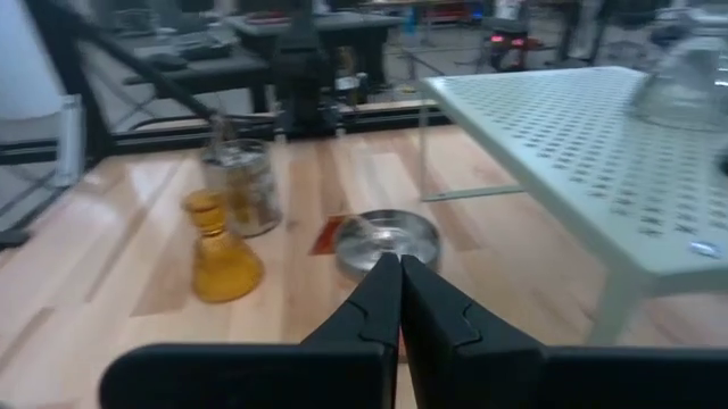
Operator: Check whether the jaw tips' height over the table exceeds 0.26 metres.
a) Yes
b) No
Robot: b
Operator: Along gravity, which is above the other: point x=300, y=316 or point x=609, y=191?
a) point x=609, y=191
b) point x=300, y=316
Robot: a
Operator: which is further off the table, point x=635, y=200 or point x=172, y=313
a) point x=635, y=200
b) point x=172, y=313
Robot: a
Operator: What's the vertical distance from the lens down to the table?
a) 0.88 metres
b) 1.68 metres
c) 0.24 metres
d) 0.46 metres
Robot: c
